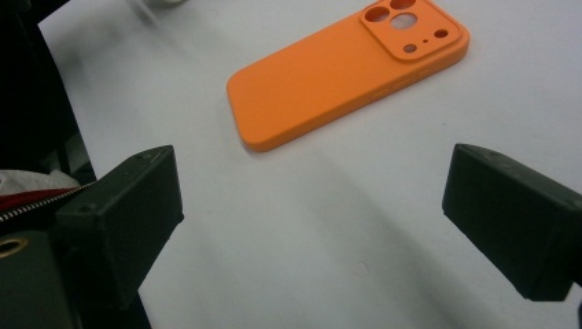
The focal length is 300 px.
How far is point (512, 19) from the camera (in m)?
0.184
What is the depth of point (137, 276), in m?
0.073
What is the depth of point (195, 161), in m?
0.205
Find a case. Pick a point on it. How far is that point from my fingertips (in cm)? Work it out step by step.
Where the fingertips would meet: at (314, 181), depth ≈ 11.2 cm
Case: at (343, 67), depth ≈ 19.1 cm
Ahead = object depth − fingertip depth = 19.1 − 11.2 = 7.9 cm
Right of the fingertips ≈ 2.5 cm
Down from the fingertips ≈ -6.8 cm
Straight-line distance = √(ahead² + right² + down²) = √(7.9² + 2.5² + (-6.8)²) = 10.7 cm
